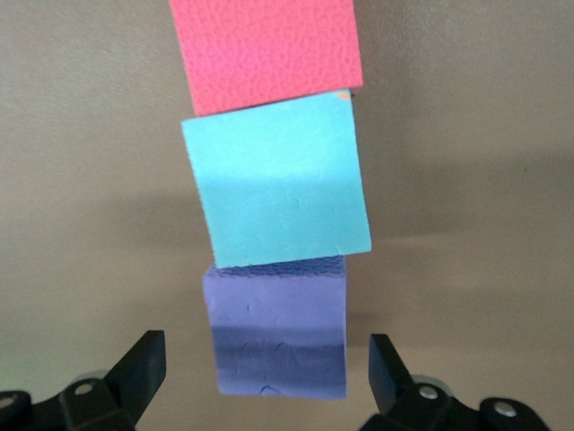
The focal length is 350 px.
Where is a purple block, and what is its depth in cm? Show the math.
Location: (276, 333)
Endpoints: (211, 329), (346, 328)
Size in pixels = √((346 − 211)² + (329 − 328)²) = 135 px
Real size ≈ 5.6 cm
Distance = focal length × real size ÷ size in pixels = 350 × 5.6 ÷ 135 = 14.5 cm
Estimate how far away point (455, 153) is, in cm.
17.0
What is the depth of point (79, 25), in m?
0.175
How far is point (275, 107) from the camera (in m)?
0.116
